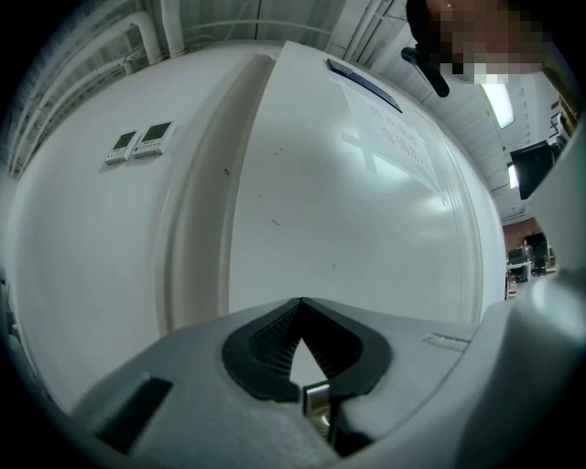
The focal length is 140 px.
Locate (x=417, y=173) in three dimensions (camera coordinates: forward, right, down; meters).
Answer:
(0.222, 0.259, -0.128)

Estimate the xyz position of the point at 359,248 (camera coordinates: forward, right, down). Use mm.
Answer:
(131, 65, 15)

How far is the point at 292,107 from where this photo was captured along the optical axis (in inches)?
5.75

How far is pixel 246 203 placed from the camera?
0.350ft

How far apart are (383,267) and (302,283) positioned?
0.098 metres

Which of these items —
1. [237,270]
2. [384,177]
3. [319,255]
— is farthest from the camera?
[384,177]

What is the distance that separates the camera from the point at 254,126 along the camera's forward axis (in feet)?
0.405

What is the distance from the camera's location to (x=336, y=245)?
12.4cm

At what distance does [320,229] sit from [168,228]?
0.196 meters

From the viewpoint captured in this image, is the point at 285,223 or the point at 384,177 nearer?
the point at 285,223

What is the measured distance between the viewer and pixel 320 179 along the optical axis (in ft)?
0.435

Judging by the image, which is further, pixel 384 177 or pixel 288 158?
pixel 384 177

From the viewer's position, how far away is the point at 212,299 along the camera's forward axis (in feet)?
0.473

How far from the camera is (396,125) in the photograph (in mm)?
251

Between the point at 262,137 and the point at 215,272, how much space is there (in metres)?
0.161

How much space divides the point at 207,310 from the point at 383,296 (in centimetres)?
20.6

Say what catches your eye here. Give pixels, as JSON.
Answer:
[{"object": "key", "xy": [315, 403]}]

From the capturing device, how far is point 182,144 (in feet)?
0.581
